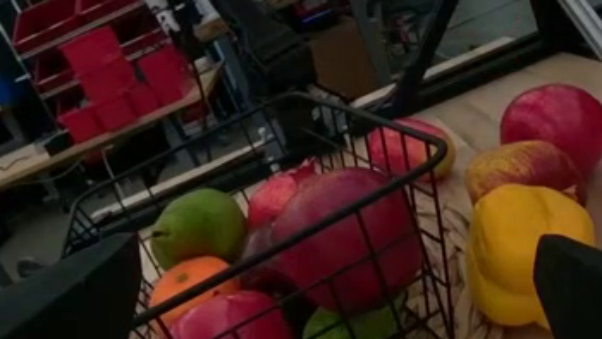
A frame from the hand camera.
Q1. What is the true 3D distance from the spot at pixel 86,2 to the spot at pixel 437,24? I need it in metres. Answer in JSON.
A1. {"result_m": 3.783}

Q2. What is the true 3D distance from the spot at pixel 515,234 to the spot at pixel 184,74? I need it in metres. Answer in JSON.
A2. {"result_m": 2.131}

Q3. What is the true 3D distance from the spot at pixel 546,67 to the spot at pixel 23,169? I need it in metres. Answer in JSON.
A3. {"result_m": 2.168}

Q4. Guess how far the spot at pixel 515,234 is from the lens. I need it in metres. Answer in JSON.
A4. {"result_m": 0.304}

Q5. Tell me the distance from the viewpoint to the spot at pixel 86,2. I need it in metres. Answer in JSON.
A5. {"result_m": 3.956}

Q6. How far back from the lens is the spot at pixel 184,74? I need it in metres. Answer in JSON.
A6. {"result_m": 2.304}

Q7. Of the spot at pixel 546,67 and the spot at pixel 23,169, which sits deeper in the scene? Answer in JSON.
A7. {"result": "spot at pixel 23,169"}

